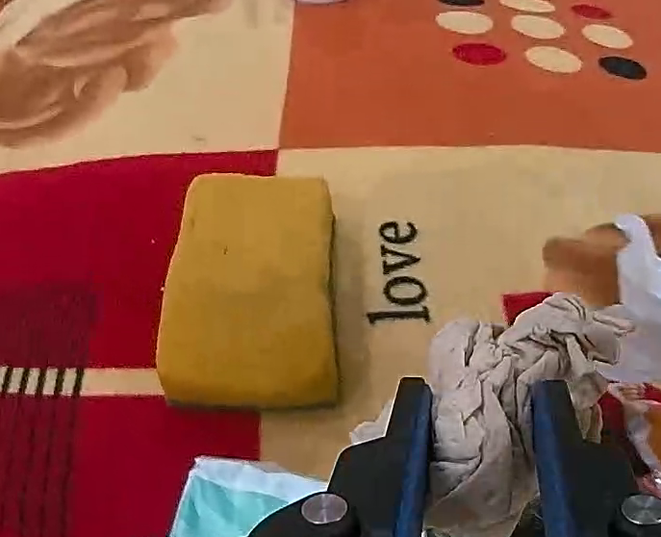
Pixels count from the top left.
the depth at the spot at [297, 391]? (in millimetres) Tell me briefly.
The camera is separated from the spot at [297, 391] by 201mm.
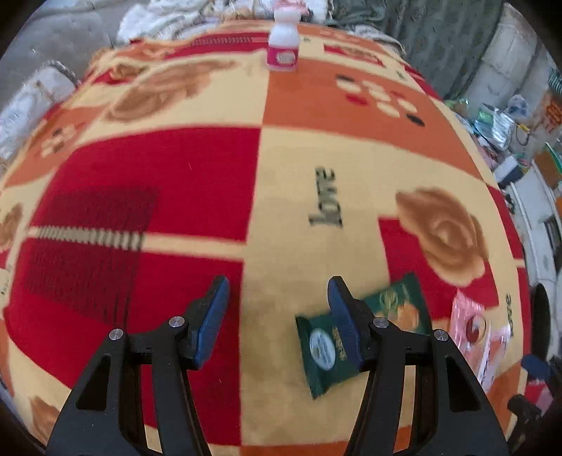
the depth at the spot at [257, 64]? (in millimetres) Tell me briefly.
The camera is separated from the spot at [257, 64] by 269mm.
